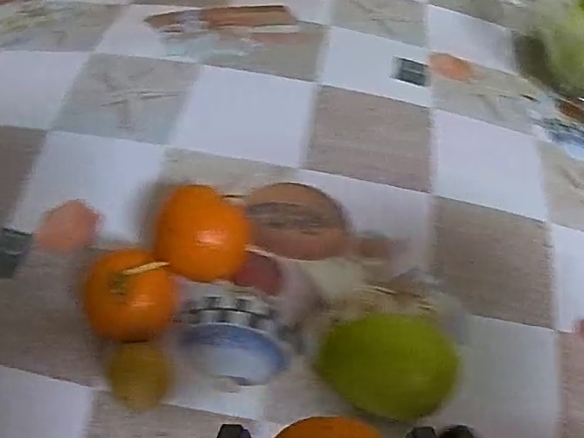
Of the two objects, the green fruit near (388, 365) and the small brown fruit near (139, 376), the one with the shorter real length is the small brown fruit.
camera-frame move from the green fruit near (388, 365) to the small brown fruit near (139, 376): 90 mm to the left, 4 mm down and 5 mm back
